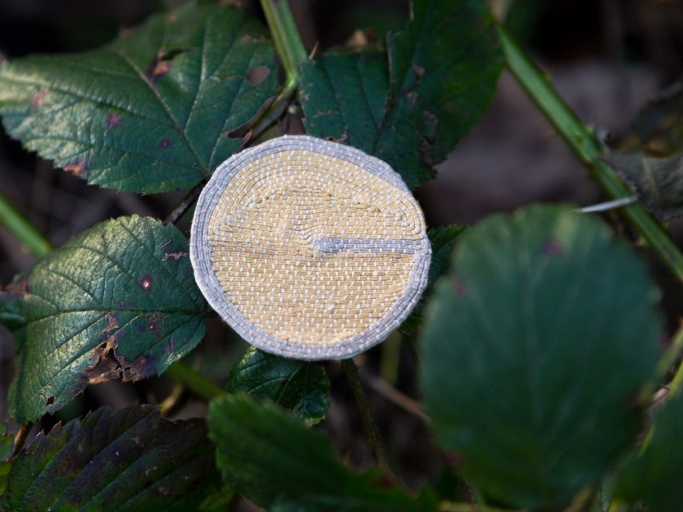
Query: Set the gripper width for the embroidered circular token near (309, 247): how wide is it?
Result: 5.3 centimeters
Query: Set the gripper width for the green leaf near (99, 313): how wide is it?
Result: 3.5 centimeters
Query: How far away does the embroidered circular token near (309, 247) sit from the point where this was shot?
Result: 21.2 centimeters
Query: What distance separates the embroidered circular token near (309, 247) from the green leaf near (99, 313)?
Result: 5.0 centimeters
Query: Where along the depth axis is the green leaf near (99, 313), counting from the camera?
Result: 21.6 centimeters
